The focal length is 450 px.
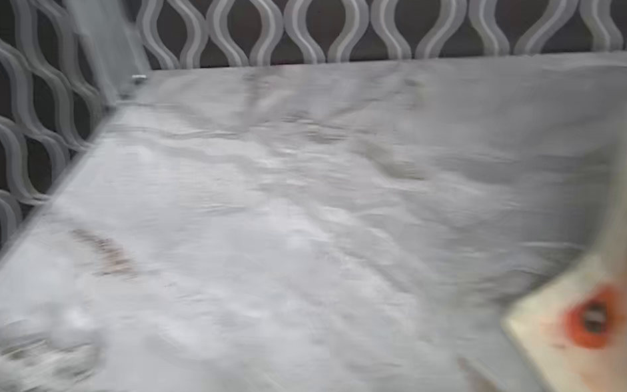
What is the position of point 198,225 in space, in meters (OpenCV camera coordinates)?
(-0.076, 0.018, 0.281)

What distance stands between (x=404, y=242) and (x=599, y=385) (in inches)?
4.02

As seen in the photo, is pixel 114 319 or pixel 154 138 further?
pixel 154 138

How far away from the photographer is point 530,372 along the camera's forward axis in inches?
8.08

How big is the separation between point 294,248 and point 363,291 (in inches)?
1.87

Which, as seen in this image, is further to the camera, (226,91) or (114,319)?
(226,91)

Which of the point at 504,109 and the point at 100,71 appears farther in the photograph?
the point at 100,71

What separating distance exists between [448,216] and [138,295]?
18.3 cm

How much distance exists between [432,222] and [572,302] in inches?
3.31

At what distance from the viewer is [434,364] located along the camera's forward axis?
0.684 ft

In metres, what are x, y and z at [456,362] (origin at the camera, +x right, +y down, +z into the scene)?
(0.061, 0.069, 0.209)

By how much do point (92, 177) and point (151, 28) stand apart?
0.22 m

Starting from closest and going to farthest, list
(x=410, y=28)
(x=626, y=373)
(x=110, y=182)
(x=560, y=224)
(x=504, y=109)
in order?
(x=626, y=373) < (x=560, y=224) < (x=110, y=182) < (x=504, y=109) < (x=410, y=28)

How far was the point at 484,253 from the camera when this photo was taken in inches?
9.97

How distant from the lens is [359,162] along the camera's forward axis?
31.7cm

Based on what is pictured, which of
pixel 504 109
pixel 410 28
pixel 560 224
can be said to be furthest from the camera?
pixel 410 28

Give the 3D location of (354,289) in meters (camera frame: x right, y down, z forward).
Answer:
(0.019, 0.046, 0.240)

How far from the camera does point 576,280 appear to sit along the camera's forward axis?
20.4 cm

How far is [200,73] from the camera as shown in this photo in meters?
0.44

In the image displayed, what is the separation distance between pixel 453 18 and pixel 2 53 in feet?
1.30

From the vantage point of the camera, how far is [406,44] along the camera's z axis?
458 mm

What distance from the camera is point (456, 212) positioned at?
27.8 centimetres

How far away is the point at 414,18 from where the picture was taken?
444 millimetres
